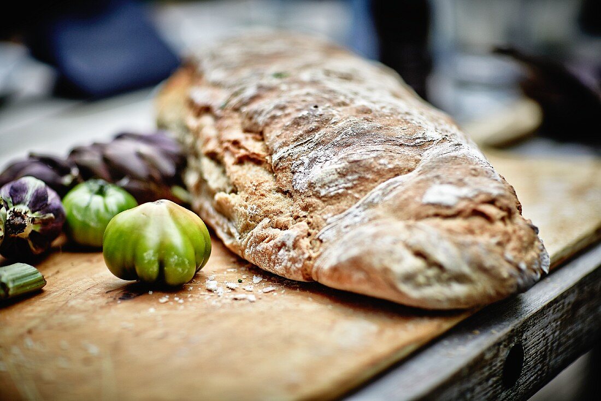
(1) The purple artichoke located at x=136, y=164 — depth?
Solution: 558mm
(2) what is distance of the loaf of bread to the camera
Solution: 454mm
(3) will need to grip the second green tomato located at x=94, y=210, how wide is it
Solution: 48mm
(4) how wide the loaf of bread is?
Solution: 142mm
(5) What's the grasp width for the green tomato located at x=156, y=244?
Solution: 65mm
